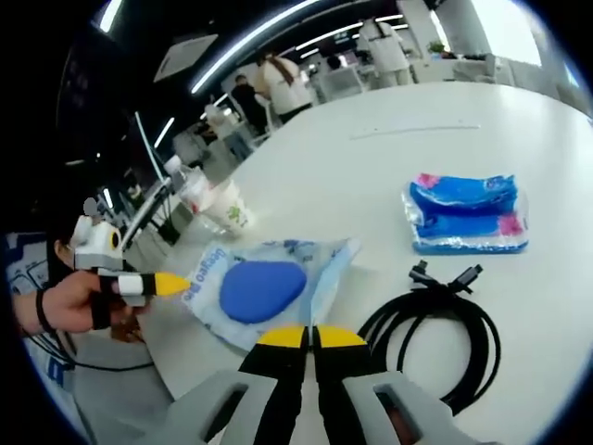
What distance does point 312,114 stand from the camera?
30.80 inches

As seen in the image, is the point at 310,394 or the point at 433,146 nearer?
the point at 310,394

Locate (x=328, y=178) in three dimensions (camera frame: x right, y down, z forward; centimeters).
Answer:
(3.8, -8.7, 31.6)

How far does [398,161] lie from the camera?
26.1cm

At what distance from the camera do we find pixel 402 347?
108mm

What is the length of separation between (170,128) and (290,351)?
5404 millimetres

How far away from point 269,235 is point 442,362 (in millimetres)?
260

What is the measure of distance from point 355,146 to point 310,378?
0.38 metres

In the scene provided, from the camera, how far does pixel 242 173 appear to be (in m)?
0.59

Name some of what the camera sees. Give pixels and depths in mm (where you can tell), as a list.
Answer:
- blue-and-pink wrapped tissue pack [467, 215]: 142 mm
- round white table [389, 158]: 277 mm
- coiled black cable [435, 339]

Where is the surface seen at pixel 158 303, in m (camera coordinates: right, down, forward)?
(-0.317, 0.157, 0.317)

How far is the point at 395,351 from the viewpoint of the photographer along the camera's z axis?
0.11 m

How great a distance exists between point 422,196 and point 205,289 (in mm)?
264

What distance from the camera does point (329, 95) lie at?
212.4 centimetres

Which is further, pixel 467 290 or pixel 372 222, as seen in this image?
pixel 372 222

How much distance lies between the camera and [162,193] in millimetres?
419

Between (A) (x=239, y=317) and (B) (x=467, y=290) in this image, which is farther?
(A) (x=239, y=317)

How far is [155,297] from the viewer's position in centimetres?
34.5
